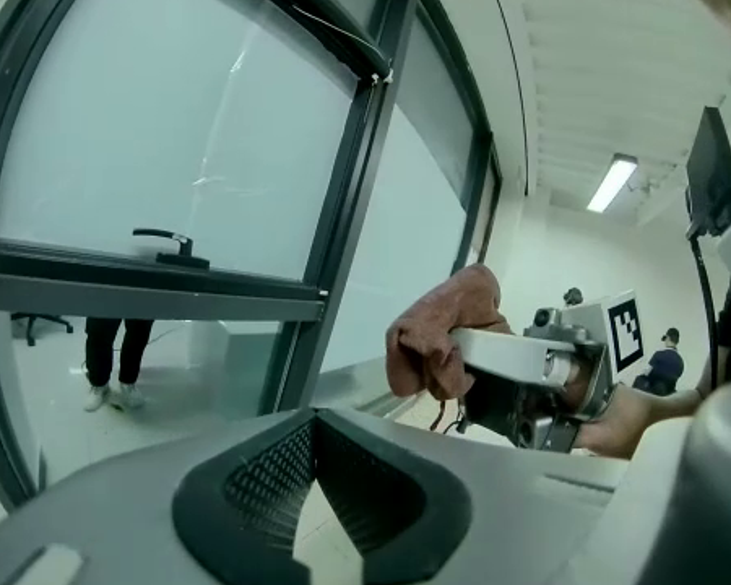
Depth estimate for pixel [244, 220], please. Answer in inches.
22.2 inches
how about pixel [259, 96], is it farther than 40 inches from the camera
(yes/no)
no
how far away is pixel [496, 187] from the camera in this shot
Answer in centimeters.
293.4 centimeters
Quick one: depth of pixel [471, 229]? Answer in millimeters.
2230 millimeters
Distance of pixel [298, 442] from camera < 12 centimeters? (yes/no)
yes
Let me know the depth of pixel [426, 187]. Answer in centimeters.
138.4 centimeters
